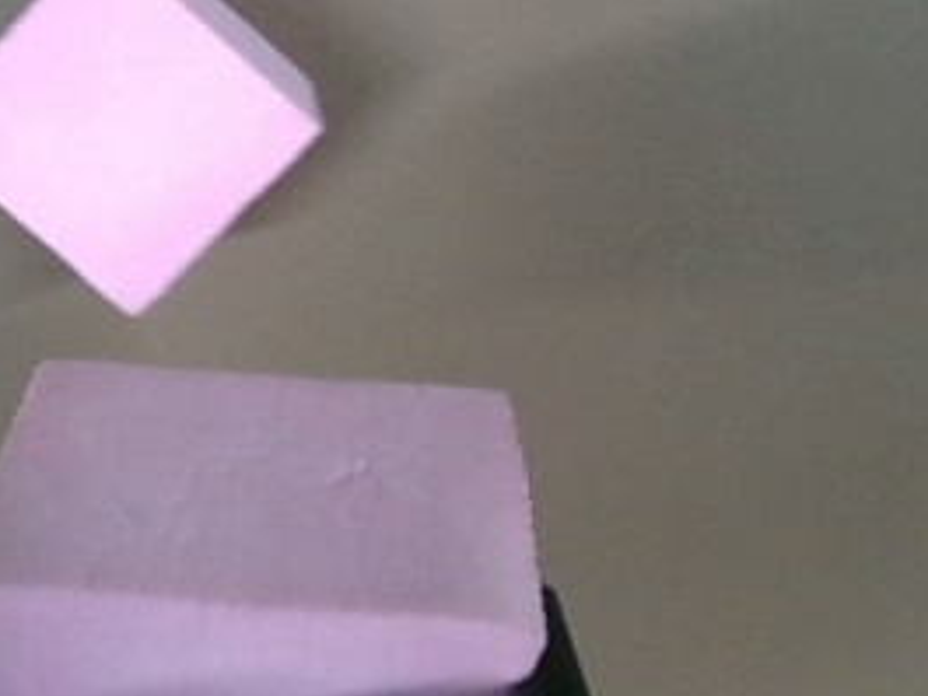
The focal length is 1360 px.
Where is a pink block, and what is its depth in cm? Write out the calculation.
Pixel: (127, 120)
Edges: (18, 20), (232, 216)
Size in pixels = √((232 − 18)² + (216 − 20)²) = 290 px
Physical size ≈ 6.1 cm
Distance = focal length × physical size ÷ size in pixels = 1360 × 6.1 ÷ 290 = 28.6 cm
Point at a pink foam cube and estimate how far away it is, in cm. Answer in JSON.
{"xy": [243, 599], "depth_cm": 12.9}
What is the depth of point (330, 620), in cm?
12.9
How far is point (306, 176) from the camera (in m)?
0.355
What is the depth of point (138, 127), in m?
0.288
